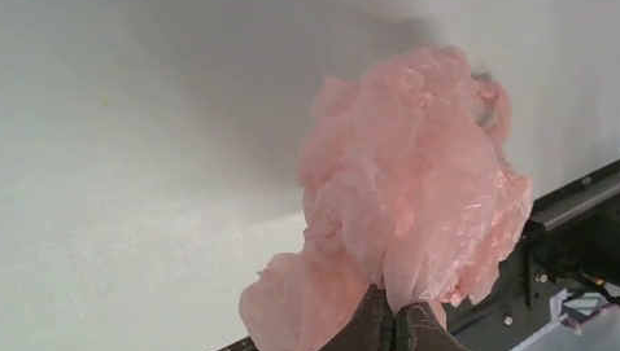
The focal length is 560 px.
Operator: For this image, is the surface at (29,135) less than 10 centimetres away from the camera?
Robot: no
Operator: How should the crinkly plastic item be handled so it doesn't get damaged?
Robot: Pinch a bunched-up part gently and avoid pulling hard, since thin plastic can tear.
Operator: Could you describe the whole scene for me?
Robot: A wrinkled, slightly see-through pink bag fills much of the middle and right of the view, with dark gripper tips at the bottom edge. Behind it is a smooth, whitish surface with a soft shadow. At the lower right, past the surface's edge, there is a dark frame-like structure with some small bolts or screws.
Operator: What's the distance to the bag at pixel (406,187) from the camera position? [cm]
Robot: 14.2
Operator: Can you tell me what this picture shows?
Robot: A dark gripper is at a crumpled, thin pink plastic bag above a plain pale surface.
